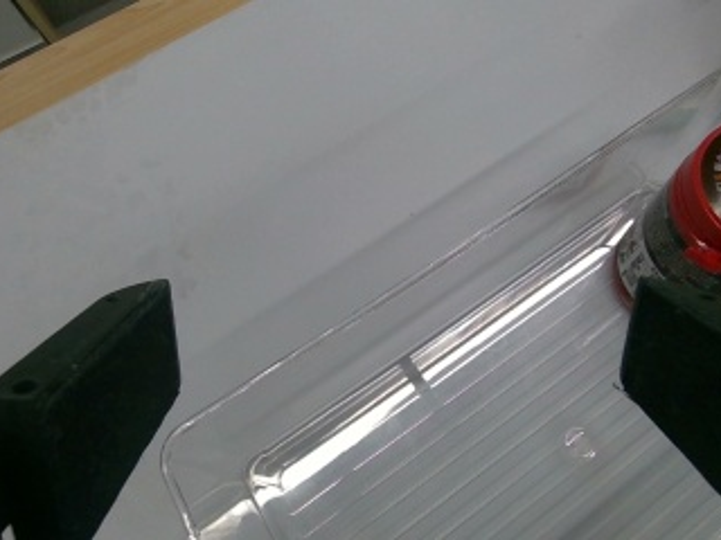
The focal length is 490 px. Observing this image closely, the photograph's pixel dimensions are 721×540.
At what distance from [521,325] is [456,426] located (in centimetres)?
5.7

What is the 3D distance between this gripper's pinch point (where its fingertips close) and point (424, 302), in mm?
130

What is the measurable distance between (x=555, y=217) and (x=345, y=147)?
0.12 metres

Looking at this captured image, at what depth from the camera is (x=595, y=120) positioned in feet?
0.92

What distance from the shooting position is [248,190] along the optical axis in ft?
0.92

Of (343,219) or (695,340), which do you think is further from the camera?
(343,219)

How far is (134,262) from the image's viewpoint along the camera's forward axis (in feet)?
0.87

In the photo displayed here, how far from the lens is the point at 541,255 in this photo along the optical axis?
0.25 metres

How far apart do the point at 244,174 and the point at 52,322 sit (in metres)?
0.13

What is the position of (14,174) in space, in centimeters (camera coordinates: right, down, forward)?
(-21.9, -6.1, 30.0)

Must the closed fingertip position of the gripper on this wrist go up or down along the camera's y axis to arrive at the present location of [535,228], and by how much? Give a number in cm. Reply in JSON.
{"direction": "up", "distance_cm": 2.8}

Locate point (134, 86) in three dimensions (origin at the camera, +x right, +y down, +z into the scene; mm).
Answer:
(-154, -125, 324)

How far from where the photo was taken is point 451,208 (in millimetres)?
263

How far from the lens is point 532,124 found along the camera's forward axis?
0.926ft

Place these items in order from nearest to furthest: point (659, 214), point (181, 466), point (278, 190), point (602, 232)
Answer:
point (659, 214), point (181, 466), point (602, 232), point (278, 190)

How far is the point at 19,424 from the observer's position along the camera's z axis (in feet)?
0.19

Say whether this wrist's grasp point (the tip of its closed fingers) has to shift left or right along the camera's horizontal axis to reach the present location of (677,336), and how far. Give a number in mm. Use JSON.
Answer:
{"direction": "right", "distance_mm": 45}

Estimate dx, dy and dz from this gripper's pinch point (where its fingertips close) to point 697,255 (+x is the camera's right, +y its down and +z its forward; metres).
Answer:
(0.108, -0.011, 0.057)

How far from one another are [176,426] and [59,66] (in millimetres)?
310

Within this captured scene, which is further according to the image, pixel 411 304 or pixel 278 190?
pixel 278 190

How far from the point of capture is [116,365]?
0.238 ft

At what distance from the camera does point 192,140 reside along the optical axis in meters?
0.30

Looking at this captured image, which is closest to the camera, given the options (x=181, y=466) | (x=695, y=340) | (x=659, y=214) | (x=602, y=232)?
(x=695, y=340)

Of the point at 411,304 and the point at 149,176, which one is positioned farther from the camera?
the point at 149,176

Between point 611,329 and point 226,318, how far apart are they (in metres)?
0.18

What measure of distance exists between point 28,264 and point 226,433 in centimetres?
15.7

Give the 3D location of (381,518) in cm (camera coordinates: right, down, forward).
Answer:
(0.9, 10.2, 20.0)
